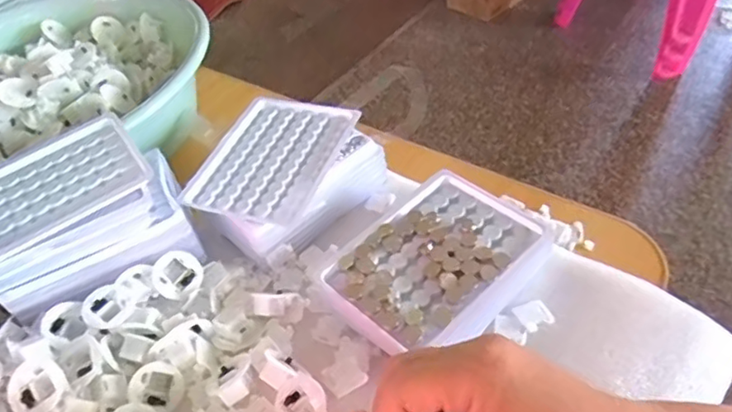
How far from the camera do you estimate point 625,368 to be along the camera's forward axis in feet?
1.186

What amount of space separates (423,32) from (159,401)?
1.919 m

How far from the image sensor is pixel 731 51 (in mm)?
1875

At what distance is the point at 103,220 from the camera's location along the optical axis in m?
0.380

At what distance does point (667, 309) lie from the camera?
0.381m

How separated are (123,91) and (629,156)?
1.339 metres

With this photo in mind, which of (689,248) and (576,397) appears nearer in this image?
(576,397)

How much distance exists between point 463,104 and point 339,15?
0.773 m

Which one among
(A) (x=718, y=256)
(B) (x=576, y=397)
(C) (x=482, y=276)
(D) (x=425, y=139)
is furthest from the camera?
(D) (x=425, y=139)

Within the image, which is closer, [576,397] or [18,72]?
[576,397]

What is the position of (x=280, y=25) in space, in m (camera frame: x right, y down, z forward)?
(-0.312, -0.659, 2.201)

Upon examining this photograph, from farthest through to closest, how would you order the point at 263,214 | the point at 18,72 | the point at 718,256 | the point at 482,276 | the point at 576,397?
the point at 718,256, the point at 18,72, the point at 263,214, the point at 482,276, the point at 576,397

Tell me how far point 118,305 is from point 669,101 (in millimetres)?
1682

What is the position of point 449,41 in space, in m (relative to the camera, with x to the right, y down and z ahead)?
(0.284, -0.562, 2.065)

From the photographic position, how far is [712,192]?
144.1 cm

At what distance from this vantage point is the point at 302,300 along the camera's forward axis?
41.8 cm

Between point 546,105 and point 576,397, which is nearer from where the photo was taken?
point 576,397

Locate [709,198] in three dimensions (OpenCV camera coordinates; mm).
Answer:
(814, -19, 1429)

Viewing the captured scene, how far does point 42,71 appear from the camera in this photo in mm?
537

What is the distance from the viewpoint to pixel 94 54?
56.2 cm

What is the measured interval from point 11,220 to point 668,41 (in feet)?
5.858

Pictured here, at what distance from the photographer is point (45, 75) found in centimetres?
53.2

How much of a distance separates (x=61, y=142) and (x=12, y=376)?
0.538 feet
